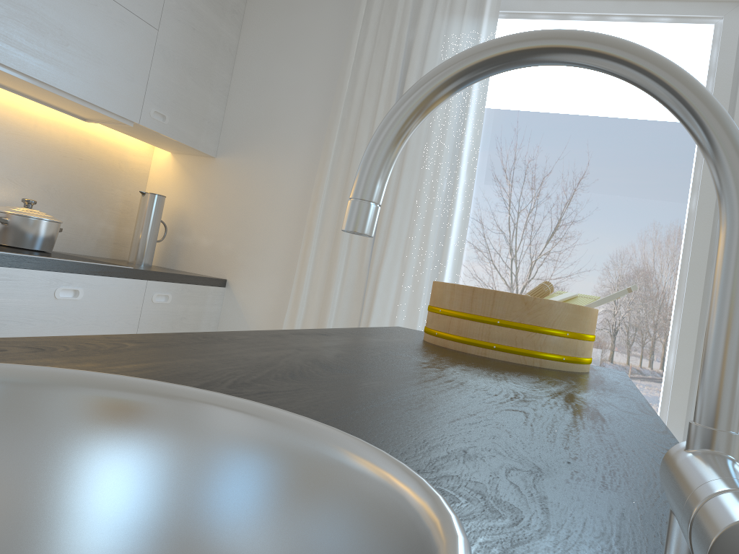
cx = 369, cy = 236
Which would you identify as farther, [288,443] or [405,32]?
[405,32]

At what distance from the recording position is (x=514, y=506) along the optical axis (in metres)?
0.35

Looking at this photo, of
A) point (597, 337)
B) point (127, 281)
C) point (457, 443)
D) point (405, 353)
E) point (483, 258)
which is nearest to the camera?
point (457, 443)

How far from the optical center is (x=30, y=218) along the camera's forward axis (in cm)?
242

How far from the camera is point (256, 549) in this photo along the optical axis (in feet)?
1.41

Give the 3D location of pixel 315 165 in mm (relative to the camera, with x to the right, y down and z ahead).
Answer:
(-261, -345, 3095)

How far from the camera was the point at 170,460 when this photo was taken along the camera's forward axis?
466 millimetres

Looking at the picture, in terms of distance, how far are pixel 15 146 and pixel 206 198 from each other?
912 millimetres

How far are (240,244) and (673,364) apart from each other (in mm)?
2015

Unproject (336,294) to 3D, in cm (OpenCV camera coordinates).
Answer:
(-15, 26, 288)

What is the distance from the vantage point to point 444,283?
1.40 m

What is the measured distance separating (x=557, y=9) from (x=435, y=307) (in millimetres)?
2004

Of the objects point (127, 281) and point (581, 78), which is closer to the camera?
point (127, 281)

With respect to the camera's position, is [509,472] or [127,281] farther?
[127,281]

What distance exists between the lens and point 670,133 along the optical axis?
2688 mm

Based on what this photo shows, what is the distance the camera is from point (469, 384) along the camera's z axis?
32.8 inches

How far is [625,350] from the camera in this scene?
8.66 feet

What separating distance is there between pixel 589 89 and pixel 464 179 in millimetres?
684

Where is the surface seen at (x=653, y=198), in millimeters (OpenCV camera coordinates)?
(1191, -162, 2679)

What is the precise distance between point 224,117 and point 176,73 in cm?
43

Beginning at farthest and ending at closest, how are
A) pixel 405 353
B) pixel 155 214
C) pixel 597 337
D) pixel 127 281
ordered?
pixel 155 214 > pixel 597 337 > pixel 127 281 > pixel 405 353

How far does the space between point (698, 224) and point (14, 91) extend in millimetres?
2737

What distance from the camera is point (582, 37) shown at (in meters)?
0.24
